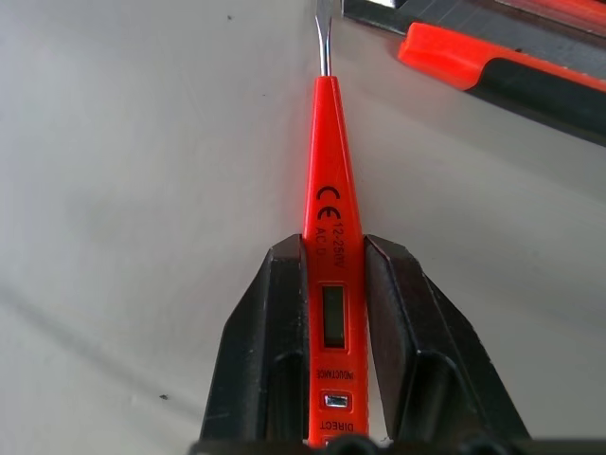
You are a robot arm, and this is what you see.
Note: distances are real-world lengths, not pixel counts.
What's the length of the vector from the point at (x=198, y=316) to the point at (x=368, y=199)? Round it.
6 centimetres

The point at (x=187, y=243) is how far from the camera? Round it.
10 centimetres

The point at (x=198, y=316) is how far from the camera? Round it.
10 centimetres

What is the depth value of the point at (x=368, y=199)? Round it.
10 centimetres

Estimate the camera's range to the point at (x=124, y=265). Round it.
10 centimetres

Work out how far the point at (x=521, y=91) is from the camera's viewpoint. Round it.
9 centimetres

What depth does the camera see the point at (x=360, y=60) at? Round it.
10 centimetres

